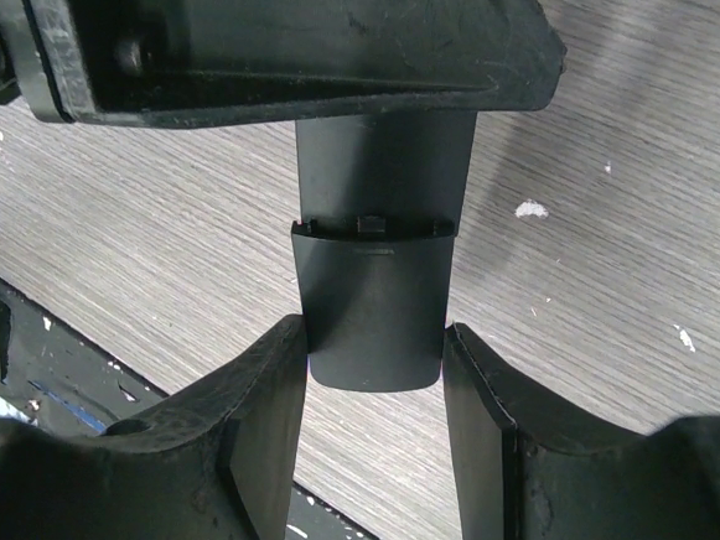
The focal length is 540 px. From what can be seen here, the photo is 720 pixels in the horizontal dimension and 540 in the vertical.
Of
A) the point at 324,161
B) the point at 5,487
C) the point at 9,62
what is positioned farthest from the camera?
the point at 324,161

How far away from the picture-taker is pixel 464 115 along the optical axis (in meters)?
0.114

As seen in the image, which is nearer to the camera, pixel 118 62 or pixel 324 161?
pixel 118 62

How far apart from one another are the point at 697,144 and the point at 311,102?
0.119 metres

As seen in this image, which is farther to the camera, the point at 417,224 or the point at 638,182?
the point at 638,182

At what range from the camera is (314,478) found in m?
0.279

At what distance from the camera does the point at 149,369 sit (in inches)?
12.17

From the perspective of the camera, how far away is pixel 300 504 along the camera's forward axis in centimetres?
29.2

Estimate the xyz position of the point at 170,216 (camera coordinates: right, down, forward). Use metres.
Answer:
(-0.088, -0.025, 0.254)

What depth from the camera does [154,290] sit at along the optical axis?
11.05 inches

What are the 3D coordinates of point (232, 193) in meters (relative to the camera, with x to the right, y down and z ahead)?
(-0.054, -0.033, 0.232)

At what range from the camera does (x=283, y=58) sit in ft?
0.296

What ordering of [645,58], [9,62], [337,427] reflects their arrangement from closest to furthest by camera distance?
[9,62] → [645,58] → [337,427]

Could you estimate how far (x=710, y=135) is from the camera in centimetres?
14.4

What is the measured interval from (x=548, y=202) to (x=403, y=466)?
0.142 m

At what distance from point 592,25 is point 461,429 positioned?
119 mm

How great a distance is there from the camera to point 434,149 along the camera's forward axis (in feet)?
0.377

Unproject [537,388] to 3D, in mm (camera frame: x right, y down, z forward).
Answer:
(31, 20, 91)

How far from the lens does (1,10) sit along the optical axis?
71 mm

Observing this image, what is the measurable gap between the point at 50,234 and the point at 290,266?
0.159 meters

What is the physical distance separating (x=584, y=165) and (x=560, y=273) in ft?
0.123

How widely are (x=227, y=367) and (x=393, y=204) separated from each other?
50mm

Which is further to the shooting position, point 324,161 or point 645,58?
point 645,58
